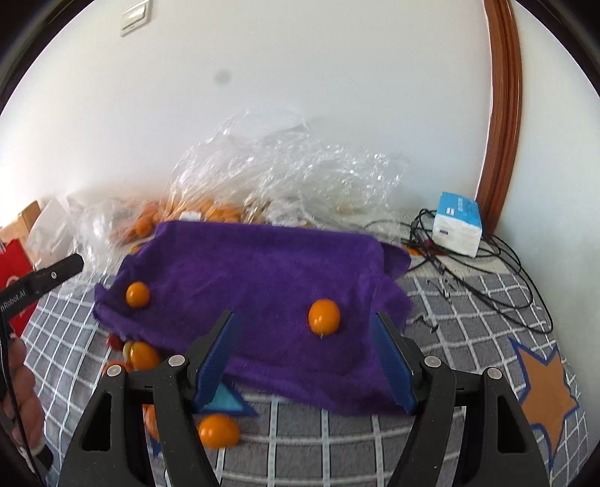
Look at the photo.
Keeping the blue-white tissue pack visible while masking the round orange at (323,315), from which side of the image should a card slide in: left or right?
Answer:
left
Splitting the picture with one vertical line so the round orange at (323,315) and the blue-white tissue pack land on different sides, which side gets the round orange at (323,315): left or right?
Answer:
left
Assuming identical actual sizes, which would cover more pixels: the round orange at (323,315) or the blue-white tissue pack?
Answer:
the round orange
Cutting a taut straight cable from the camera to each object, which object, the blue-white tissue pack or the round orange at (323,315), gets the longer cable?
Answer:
the blue-white tissue pack
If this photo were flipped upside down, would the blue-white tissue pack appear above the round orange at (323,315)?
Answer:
no
